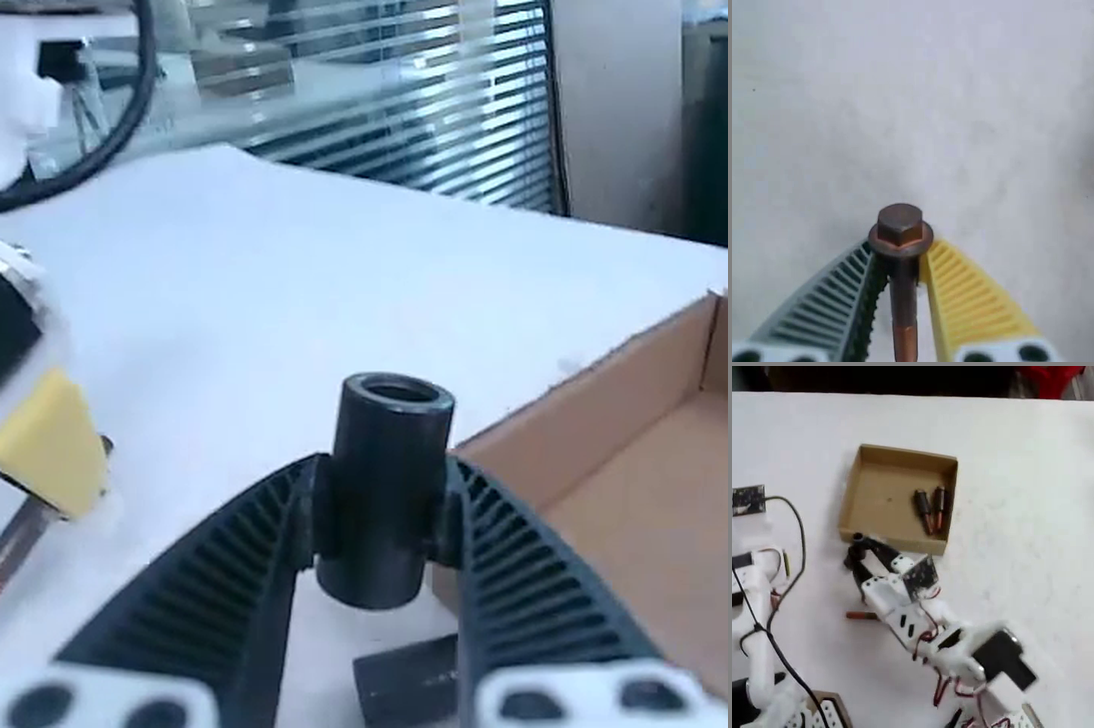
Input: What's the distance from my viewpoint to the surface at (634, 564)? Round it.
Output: 21cm
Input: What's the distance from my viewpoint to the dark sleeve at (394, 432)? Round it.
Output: 11cm
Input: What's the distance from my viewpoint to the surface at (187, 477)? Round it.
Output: 26cm
